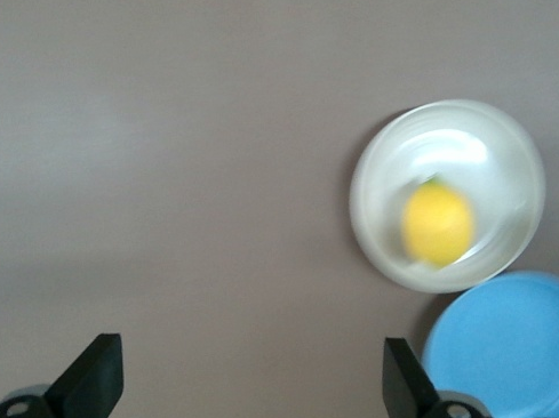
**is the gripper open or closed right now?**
open, jaws apart

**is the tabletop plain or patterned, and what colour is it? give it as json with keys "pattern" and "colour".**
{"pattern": "plain", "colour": "greyish beige"}

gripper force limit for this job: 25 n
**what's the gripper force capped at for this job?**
25 n

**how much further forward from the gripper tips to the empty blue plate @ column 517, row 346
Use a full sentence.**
The remaining forward travel before the fingers are even with the empty blue plate @ column 517, row 346 is 32.3 cm.

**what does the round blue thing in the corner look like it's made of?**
it looks like it's made of plastic.

